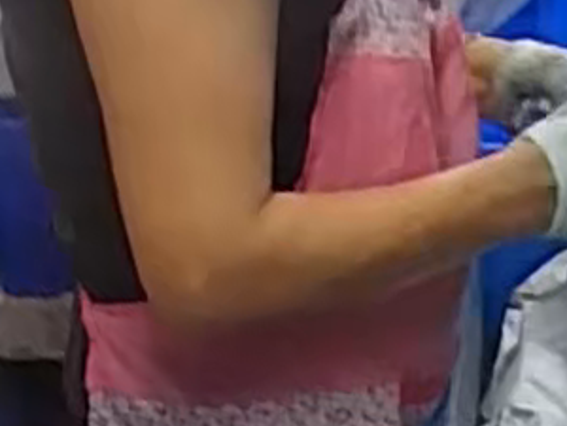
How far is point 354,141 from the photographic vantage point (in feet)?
2.926

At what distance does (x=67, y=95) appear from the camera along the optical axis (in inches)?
32.67

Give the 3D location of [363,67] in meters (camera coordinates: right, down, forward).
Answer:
(0.050, -0.089, 0.881)

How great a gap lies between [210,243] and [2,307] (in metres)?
0.792

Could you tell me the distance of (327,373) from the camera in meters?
0.900

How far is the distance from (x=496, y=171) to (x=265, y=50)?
0.172 m

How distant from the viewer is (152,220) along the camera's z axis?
805 millimetres

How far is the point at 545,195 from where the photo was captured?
892mm

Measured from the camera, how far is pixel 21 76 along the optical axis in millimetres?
872

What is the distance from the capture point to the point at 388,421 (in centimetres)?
92.7

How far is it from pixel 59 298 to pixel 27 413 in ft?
0.468

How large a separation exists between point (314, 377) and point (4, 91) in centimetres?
63.9

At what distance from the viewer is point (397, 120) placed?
90.0 centimetres

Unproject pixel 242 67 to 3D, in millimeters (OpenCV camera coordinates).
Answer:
(-21, -77, 765)

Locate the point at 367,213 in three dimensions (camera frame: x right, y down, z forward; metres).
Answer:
(0.050, 0.000, 0.842)

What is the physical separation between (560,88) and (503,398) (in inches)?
14.38

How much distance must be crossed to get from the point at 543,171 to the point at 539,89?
0.144 m

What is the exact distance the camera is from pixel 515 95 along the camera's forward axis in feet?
3.379
